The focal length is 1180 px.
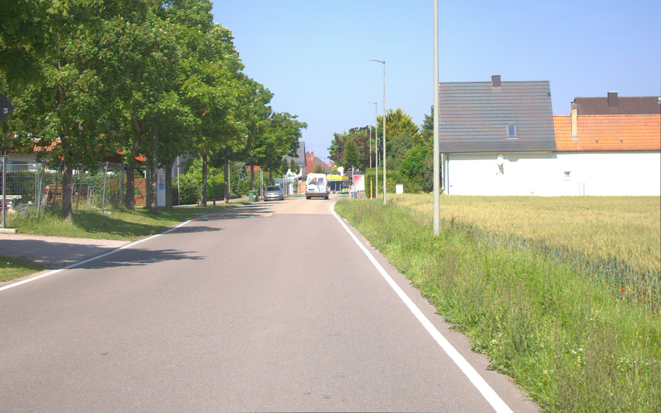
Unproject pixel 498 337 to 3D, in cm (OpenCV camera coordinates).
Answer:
(164, 129, 1134)

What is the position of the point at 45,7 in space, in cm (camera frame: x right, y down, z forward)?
(-455, -311, 1895)

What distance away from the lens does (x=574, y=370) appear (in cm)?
809

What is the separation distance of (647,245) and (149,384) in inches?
368

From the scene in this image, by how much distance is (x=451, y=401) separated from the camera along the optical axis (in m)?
8.42

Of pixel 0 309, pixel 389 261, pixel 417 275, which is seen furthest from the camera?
pixel 389 261

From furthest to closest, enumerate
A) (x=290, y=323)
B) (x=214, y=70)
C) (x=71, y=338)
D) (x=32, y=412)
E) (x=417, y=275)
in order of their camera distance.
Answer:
(x=214, y=70) > (x=417, y=275) > (x=290, y=323) > (x=71, y=338) > (x=32, y=412)

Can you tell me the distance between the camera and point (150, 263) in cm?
2278

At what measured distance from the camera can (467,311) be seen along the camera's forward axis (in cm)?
1349

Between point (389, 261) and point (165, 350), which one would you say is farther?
point (389, 261)

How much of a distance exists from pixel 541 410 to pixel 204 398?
2.39m

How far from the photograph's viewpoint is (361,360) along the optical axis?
10.3 metres

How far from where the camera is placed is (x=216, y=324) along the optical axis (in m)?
12.9

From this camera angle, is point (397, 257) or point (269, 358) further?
point (397, 257)

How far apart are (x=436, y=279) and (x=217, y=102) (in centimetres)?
3123

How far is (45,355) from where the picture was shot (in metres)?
10.6

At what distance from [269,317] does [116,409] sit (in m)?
5.76

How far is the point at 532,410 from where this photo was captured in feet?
26.6

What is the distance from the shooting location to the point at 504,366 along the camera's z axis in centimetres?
978

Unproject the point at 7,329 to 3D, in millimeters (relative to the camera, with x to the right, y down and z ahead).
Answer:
(-3351, 1318, 12300)

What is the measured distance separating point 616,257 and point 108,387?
27.2 ft

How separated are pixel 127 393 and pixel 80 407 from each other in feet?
1.92

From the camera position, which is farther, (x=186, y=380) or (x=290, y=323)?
(x=290, y=323)
